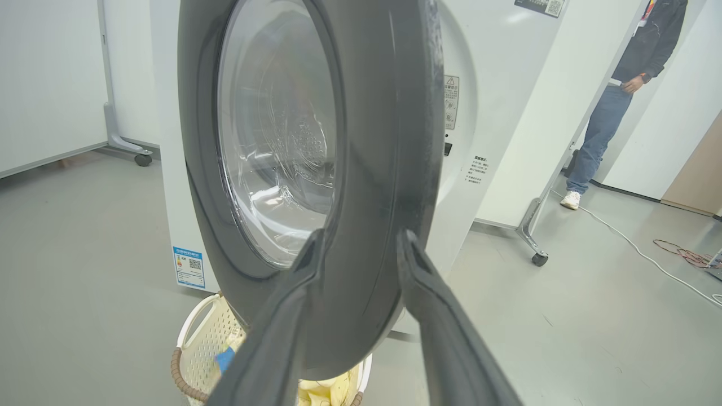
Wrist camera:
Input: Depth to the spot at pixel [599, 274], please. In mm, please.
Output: 1277
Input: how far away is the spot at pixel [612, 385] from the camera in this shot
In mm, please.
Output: 717
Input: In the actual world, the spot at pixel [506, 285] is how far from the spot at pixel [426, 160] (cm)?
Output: 108.7
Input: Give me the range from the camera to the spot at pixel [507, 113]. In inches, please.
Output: 17.2
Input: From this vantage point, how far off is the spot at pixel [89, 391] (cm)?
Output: 45.4
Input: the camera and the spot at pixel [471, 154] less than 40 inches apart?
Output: Yes.
